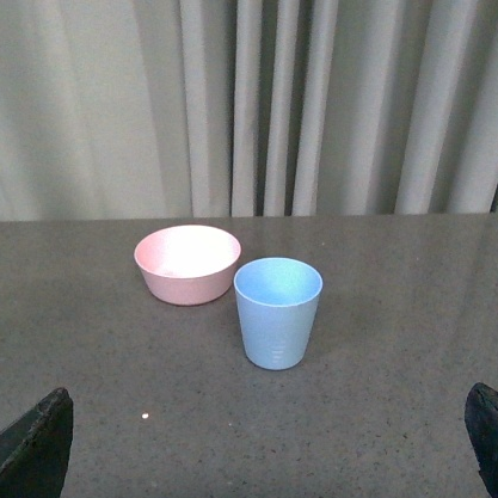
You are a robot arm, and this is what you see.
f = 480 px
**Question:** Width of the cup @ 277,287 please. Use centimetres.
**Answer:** 6.4 cm

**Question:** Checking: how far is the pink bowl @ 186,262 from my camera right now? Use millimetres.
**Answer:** 596 mm

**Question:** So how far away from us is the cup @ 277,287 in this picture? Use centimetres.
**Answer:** 45.4 cm

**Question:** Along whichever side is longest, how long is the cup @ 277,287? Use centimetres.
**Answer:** 10.3 cm

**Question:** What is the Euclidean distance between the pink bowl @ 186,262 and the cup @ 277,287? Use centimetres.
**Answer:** 17.6 cm

